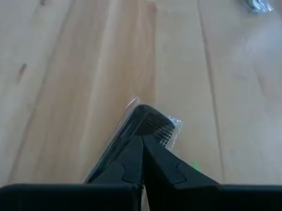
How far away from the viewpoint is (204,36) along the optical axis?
17.8 cm

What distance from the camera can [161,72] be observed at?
0.148 metres

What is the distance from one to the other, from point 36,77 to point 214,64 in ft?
0.453

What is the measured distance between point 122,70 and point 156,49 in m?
0.038

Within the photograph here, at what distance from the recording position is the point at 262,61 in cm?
17.6

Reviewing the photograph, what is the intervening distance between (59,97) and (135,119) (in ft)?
0.171

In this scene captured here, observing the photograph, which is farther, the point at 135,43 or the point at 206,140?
the point at 135,43

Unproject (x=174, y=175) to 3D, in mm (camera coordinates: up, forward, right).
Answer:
(-23, 63, 11)

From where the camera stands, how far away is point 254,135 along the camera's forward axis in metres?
0.137

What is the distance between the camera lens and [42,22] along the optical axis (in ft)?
0.493

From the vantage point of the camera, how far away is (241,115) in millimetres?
143

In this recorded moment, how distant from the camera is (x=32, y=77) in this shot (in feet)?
0.409

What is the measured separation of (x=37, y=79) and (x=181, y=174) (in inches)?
4.41

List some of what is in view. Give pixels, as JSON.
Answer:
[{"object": "clear wrapper", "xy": [154, 126]}]

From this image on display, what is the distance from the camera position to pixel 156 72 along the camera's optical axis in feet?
0.484

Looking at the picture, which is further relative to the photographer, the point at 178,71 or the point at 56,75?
the point at 178,71

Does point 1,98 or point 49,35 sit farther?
point 49,35

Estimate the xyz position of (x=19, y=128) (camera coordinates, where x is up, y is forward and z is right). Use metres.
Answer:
(-0.014, 0.107, -0.072)
